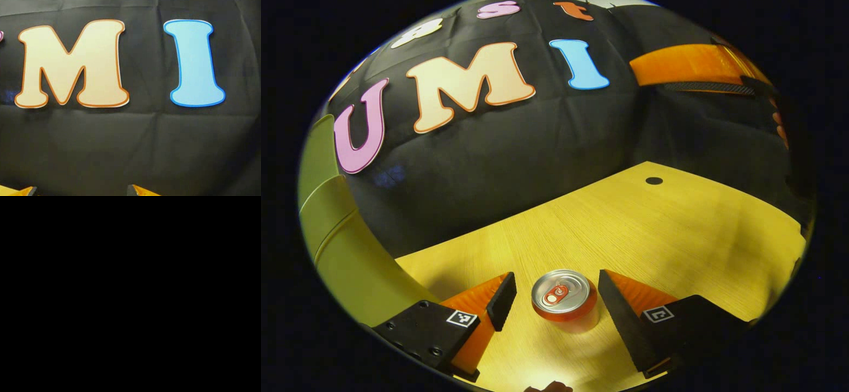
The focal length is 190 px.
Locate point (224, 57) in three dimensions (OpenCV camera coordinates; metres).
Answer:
(0.296, -0.146, 0.540)

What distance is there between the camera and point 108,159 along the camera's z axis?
51.9 cm

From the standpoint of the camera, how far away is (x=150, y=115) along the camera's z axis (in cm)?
52.3

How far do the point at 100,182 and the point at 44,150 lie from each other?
0.680 ft

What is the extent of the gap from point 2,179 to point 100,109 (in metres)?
0.47

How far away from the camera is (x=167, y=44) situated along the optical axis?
0.54 meters

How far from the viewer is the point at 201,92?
52.8 cm

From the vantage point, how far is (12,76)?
0.54 metres

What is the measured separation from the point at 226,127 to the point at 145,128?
0.25m

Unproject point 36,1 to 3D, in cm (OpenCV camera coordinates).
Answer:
(-30.7, -41.8, 56.6)

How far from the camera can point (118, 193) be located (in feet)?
1.71

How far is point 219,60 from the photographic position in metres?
0.54

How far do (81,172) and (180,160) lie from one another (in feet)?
0.97

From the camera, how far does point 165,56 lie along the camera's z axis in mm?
536

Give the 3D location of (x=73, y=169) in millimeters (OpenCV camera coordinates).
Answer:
(-162, 242, 521)

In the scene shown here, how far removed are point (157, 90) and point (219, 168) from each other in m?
0.34

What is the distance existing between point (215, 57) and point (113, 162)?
18.19 inches

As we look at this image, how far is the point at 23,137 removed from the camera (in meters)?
0.53
